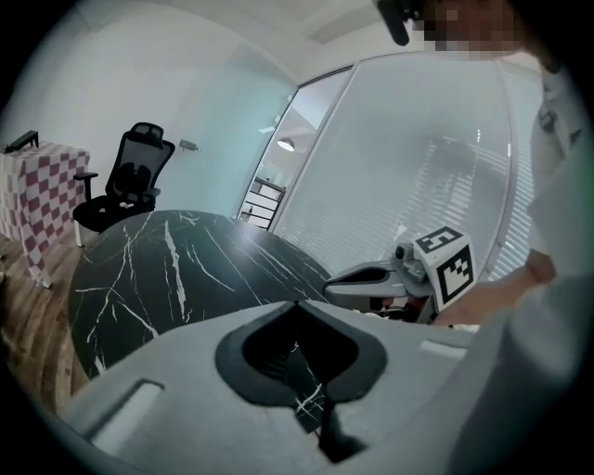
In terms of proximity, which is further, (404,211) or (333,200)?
(333,200)

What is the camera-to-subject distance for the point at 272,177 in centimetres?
216.4

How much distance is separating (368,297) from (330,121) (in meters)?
1.180

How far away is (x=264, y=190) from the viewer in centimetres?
221.4

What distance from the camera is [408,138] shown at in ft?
1.615

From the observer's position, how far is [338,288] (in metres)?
0.168

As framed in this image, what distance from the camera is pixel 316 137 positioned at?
93.4 centimetres

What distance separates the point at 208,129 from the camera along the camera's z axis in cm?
114.2

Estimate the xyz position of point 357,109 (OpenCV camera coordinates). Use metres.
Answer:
(0.413, -0.833, 0.709)

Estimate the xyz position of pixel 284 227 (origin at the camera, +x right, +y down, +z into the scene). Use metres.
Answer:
(-0.085, -0.046, 1.010)

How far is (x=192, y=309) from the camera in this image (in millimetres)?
200

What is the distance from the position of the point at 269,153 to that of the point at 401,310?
2.279 meters

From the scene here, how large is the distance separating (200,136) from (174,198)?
72.2 centimetres

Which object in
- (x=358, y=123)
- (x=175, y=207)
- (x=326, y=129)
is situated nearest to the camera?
(x=358, y=123)

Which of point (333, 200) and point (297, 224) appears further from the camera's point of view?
point (297, 224)

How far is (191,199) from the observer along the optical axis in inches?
54.09

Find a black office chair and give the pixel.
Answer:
(125,182)

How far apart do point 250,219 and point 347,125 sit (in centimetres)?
196.8
